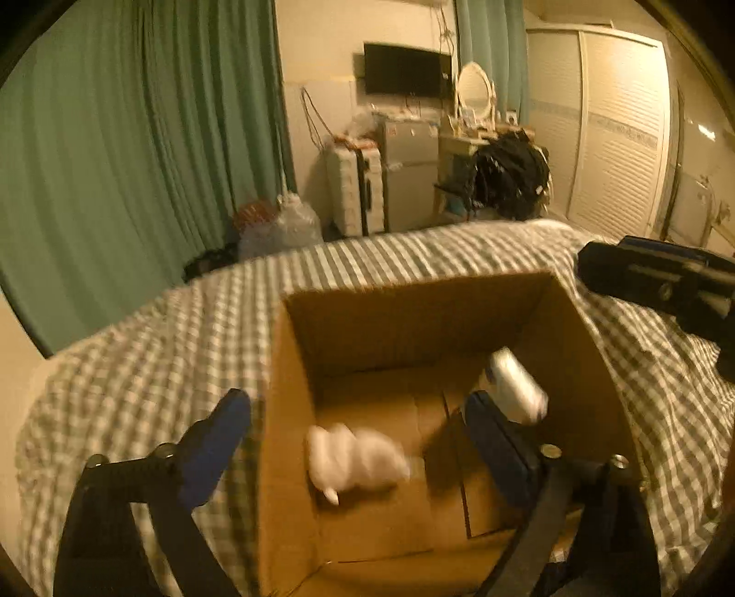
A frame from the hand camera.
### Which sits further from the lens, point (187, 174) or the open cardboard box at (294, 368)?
point (187, 174)

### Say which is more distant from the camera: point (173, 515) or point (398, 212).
point (398, 212)

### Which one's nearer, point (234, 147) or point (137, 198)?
point (137, 198)

